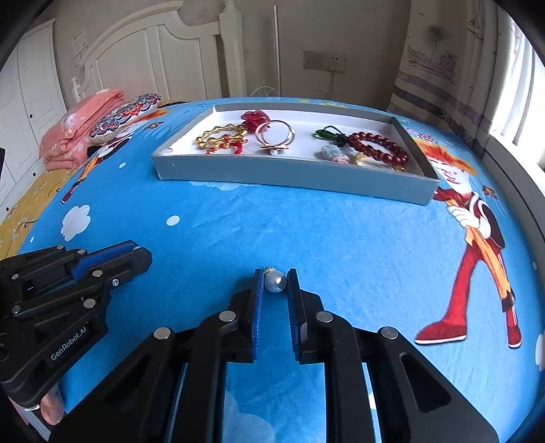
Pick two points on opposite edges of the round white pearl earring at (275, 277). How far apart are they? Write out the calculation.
Actual size: about 1.4 cm
Endpoints: (275, 268), (275, 292)
Apparent size = 292 - 268 = 24 px
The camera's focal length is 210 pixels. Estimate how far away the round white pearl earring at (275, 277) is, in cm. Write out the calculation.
Distance = focal length * actual size / apparent size = 210 * 1.4 / 24 = 12.2 cm
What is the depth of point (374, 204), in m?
0.171
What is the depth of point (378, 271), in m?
0.131
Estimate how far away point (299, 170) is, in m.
0.171
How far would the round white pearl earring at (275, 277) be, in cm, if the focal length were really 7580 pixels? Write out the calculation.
Distance = focal length * actual size / apparent size = 7580 * 1.4 / 24 = 442.2 cm
